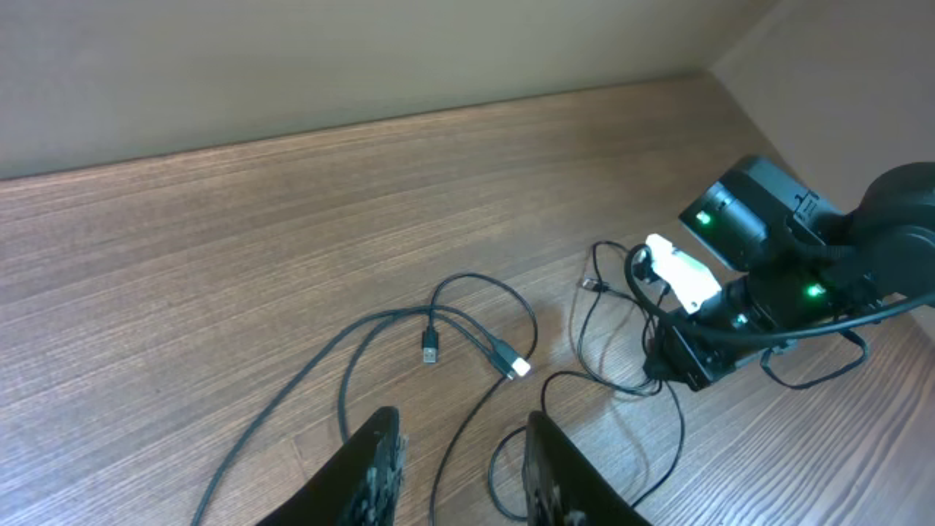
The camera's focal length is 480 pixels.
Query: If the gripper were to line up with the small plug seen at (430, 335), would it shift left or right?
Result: left
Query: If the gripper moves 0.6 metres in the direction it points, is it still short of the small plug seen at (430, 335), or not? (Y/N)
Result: N
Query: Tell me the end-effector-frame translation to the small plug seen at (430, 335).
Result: left by 0.036 metres, then down by 0.185 metres, then forward by 0.302 metres
